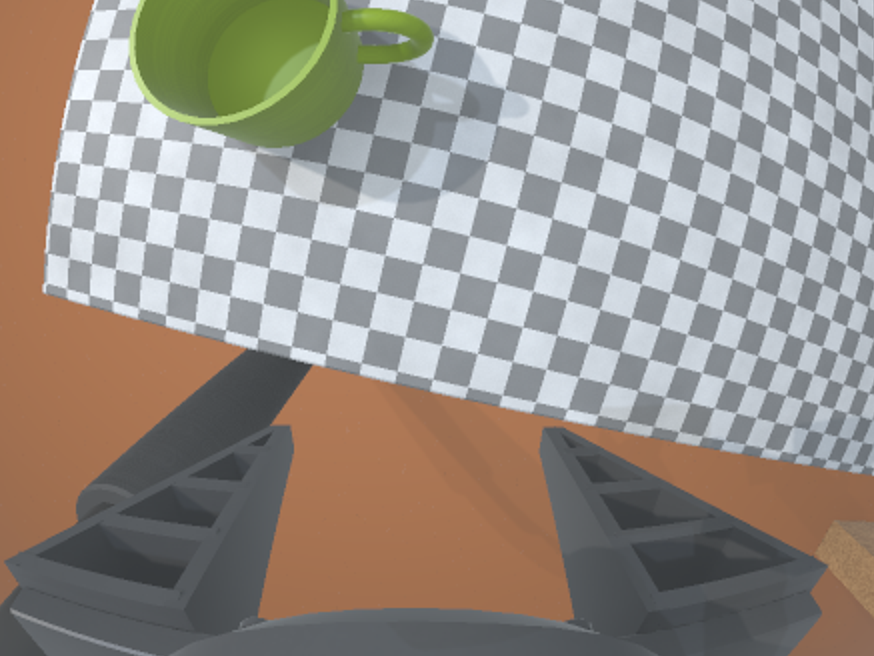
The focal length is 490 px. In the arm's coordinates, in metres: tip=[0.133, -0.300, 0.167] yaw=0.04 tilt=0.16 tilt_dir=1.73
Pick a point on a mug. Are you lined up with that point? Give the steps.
Mug: pixel (259, 39)
Going straight down, the gripper lands at: (423, 311)
Offset right in the image ~ -0.091 m
Offset up in the image ~ 0.154 m
Image right, in the arm's axes = (cos(yaw), sin(yaw)) = (cos(0.04), sin(0.04)) = (0.999, 0.040)
Image up, in the arm's axes = (-sin(yaw), cos(yaw)) = (-0.040, 0.999)
Move = offset right * image right + offset up * image up = -0.091 * (0.999, 0.040) + 0.154 * (-0.040, 0.999) = (-0.097, 0.150) m
New position = tip + move = (0.133, -0.300) + (-0.097, 0.150) = (0.036, -0.150) m
Length of the move = sqrt((-0.097)**2 + 0.150**2) = 0.179 m
Lined up (within 0.02 m)? 0.179 >= 0.02, so no
